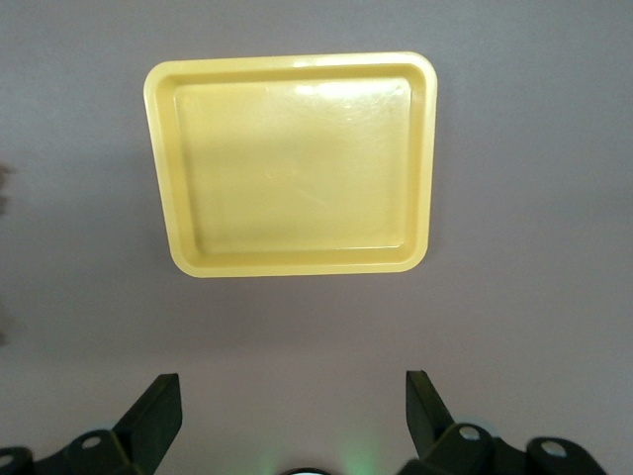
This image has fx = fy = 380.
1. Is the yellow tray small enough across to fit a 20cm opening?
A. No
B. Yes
A.
